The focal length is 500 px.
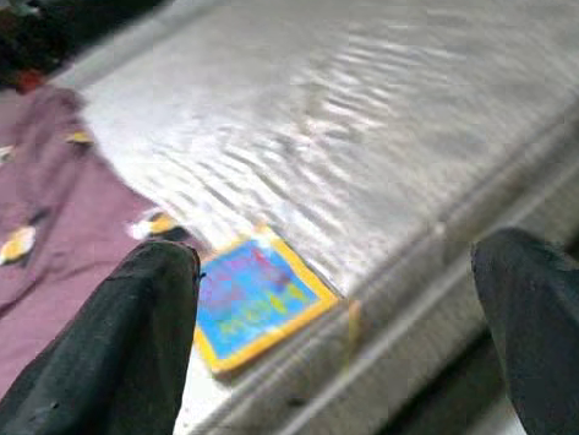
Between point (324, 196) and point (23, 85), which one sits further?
point (324, 196)

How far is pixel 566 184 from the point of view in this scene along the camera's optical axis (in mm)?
654

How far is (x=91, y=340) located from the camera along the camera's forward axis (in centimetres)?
6.5

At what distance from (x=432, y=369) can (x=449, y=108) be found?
0.386 metres

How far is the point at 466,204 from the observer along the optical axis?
23.97 inches

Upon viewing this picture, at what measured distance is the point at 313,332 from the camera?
1.810 ft

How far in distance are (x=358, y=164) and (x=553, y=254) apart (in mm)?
671

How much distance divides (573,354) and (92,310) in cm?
6.7

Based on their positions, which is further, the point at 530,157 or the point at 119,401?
the point at 530,157

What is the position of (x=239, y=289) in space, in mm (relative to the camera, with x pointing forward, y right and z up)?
(622, -61, -90)

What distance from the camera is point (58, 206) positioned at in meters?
0.973

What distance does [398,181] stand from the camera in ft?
2.238

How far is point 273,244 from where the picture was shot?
670 mm

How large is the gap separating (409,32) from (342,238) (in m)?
0.566

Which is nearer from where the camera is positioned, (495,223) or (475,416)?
(495,223)

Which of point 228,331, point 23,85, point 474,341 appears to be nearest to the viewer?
point 23,85

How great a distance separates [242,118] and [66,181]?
1.252ft

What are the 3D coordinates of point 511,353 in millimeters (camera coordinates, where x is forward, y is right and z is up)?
(88, 40, -24)

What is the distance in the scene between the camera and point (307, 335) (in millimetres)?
550

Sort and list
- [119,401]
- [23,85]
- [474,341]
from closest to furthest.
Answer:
[119,401], [23,85], [474,341]

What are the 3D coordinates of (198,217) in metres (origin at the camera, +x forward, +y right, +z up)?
(0.808, -0.144, 0.000)

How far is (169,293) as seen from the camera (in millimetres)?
81

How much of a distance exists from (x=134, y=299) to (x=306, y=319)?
499 mm
